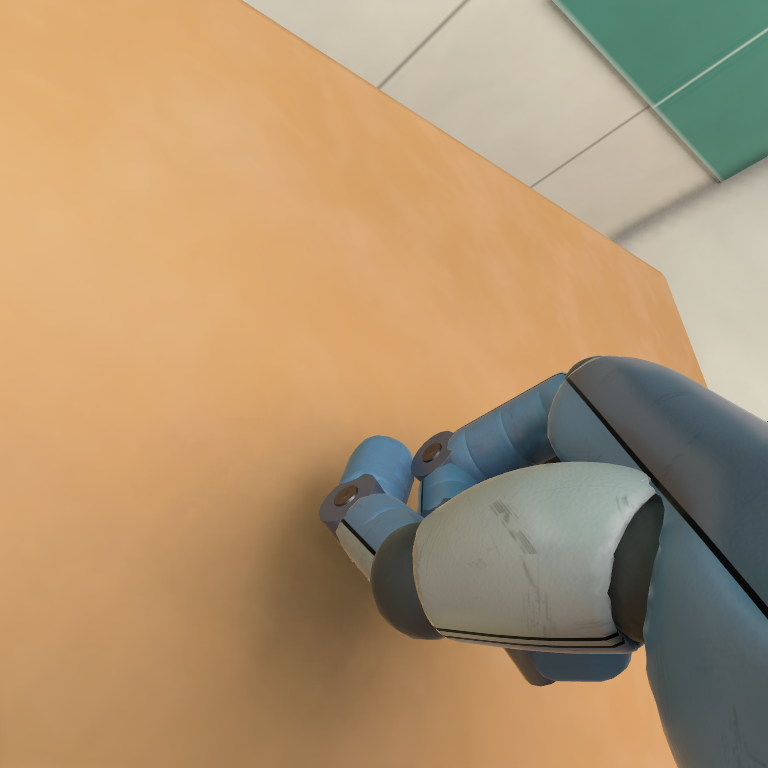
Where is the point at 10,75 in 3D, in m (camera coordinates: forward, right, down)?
(0.152, -0.092, -0.076)

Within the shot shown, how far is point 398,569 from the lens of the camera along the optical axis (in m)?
0.097

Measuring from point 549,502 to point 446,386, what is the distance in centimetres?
15.2

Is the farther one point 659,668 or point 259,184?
point 259,184

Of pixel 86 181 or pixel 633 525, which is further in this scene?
pixel 86 181

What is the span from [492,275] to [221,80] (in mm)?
145

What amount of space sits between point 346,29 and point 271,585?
0.595 meters

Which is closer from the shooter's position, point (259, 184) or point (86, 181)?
point (86, 181)

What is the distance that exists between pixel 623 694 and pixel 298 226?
211mm

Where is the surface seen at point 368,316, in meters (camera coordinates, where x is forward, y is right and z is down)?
(0.215, -0.005, -0.023)

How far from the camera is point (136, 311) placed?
0.497ft

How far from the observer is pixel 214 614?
0.137 metres

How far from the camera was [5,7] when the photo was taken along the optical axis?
6.24 inches

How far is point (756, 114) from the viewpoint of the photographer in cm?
80.3

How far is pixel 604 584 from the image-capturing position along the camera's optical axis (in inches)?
2.91

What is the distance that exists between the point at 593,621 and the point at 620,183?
0.942m

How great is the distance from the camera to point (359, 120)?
260mm

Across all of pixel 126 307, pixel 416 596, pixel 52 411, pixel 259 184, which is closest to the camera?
pixel 416 596

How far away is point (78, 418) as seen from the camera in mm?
132

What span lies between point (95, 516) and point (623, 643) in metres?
0.102

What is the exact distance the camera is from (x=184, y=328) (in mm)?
160

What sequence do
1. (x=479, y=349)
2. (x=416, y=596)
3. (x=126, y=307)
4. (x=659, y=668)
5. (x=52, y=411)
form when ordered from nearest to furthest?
(x=659, y=668)
(x=416, y=596)
(x=52, y=411)
(x=126, y=307)
(x=479, y=349)

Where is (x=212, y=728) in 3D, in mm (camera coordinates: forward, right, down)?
(127, -35, 71)
